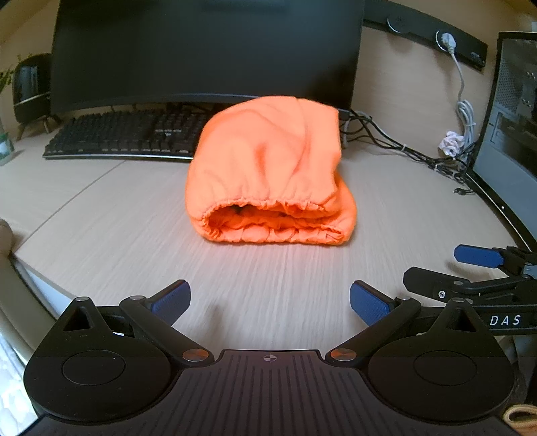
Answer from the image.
[request] Dragging the monitor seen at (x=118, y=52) to the right in the image: away from the centre or toward the centre? Format: JSON
[reply] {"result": "toward the centre"}
[request] If the picture stays fixed, which way must the frame move to put the keyboard seen at (x=138, y=133) in the centre, left or right? Format: JSON
[reply] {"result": "left"}
